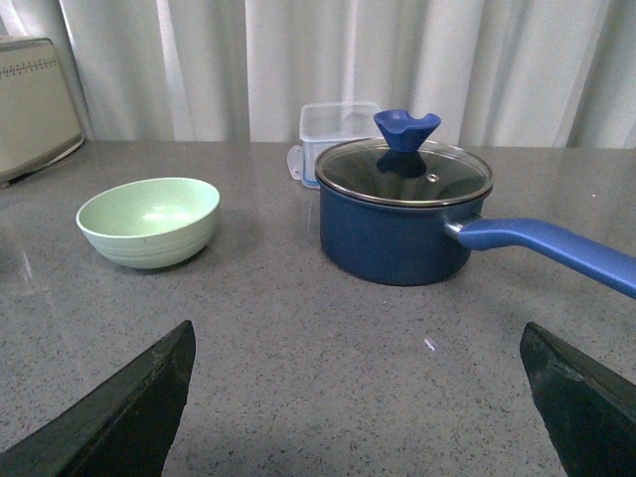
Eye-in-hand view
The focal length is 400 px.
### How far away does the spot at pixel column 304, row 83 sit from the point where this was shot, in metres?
~0.700 metres

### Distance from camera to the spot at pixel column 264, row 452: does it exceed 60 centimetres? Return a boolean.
false

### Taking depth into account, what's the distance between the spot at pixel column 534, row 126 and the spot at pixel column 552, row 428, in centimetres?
~74.8 centimetres

